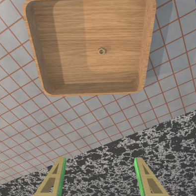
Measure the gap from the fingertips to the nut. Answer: 27.0cm
